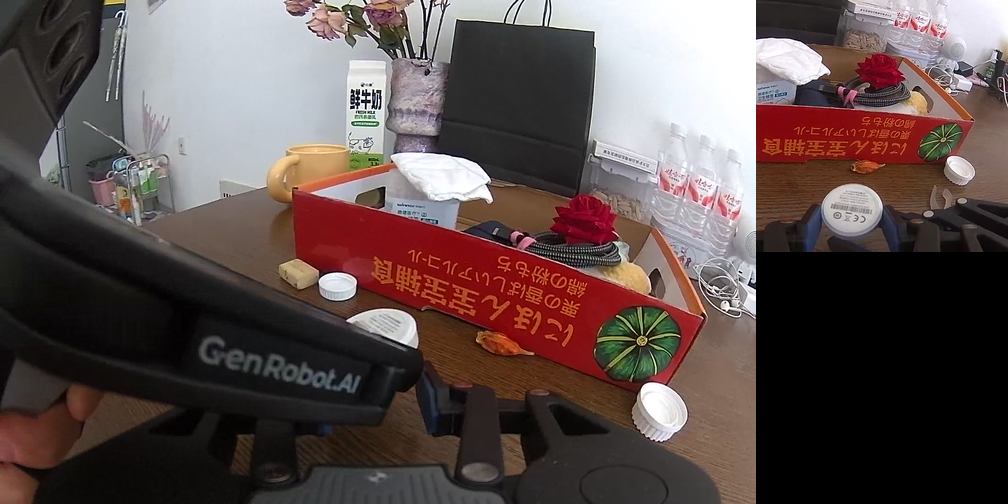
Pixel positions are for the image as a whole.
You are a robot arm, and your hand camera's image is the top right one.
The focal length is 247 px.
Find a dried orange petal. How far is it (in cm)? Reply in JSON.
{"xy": [866, 166], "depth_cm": 26.5}
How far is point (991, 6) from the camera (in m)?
0.619
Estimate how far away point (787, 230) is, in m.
0.096
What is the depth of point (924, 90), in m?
0.378
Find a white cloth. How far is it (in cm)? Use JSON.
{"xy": [785, 60], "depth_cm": 23.3}
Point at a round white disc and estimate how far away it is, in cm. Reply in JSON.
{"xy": [851, 213], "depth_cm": 13.6}
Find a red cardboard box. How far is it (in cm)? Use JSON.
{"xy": [821, 141], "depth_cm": 24.4}
